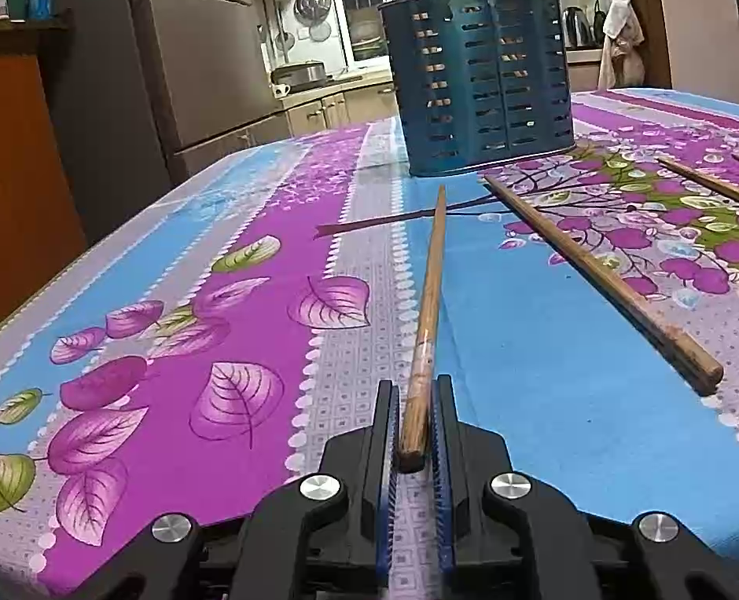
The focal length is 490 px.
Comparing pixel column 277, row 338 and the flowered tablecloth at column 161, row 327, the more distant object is the flowered tablecloth at column 161, row 327.
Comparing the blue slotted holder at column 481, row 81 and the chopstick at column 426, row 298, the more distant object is the blue slotted holder.
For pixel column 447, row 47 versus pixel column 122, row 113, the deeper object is pixel column 122, row 113.
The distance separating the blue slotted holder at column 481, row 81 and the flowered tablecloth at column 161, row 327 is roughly 11.0 in.
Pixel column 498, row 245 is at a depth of 9.0 in.
